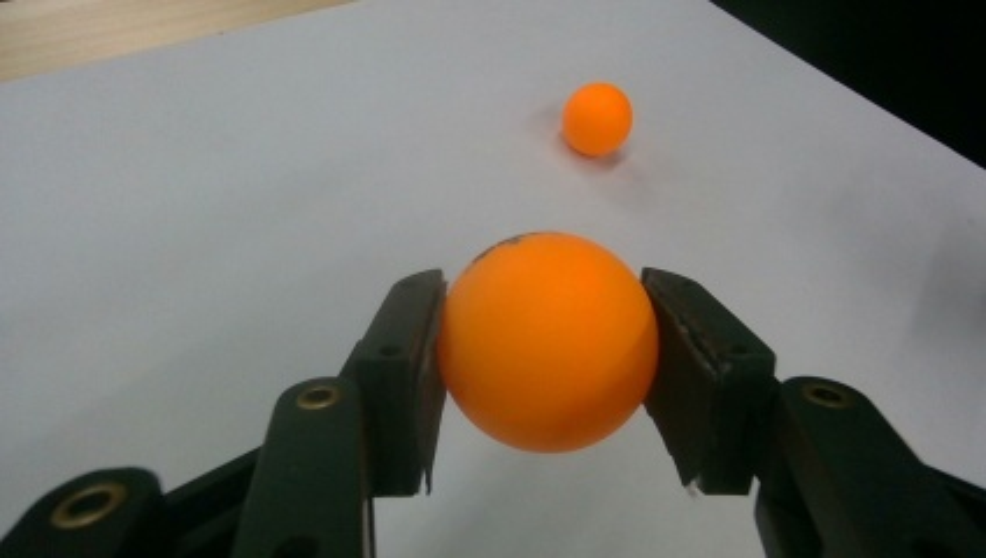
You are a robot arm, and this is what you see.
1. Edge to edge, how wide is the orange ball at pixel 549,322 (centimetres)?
3.4 centimeters
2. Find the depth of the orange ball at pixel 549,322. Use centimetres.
6.6 centimeters
